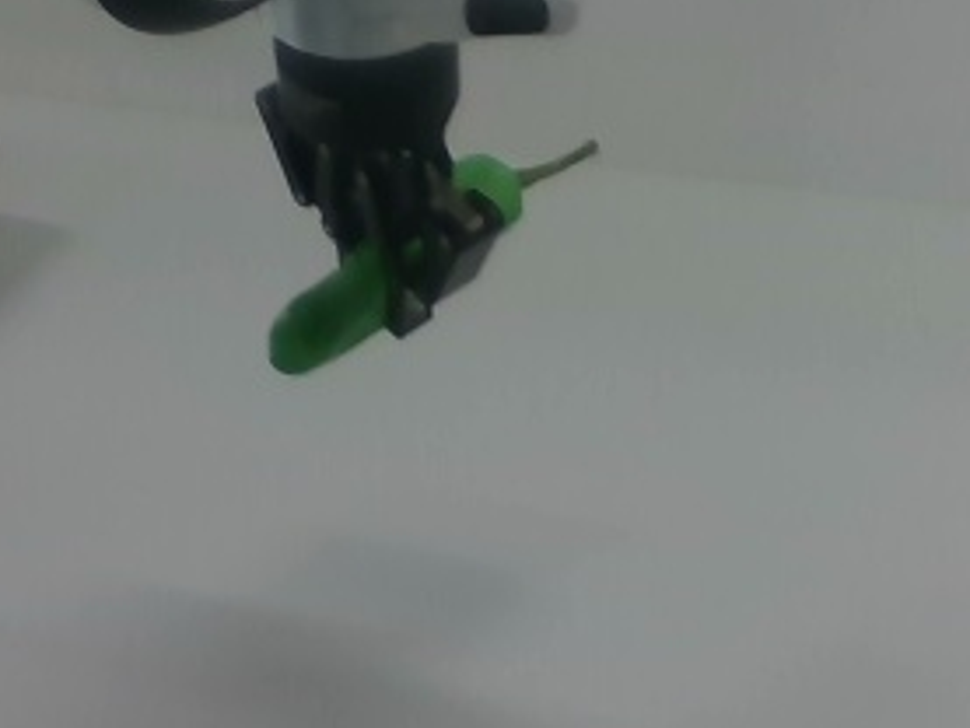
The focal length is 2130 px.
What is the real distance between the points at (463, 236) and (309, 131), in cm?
7.5
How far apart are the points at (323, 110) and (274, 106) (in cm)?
9.0
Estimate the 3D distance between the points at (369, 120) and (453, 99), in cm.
4.2
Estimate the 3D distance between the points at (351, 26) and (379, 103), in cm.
4.5
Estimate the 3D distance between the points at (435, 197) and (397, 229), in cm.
4.3
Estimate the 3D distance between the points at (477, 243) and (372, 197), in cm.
4.8
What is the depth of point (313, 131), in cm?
84.9
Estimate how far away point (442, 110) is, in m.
0.855
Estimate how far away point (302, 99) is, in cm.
84.2
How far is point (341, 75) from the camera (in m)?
0.821
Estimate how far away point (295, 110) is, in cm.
84.9
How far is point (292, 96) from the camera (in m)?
0.846
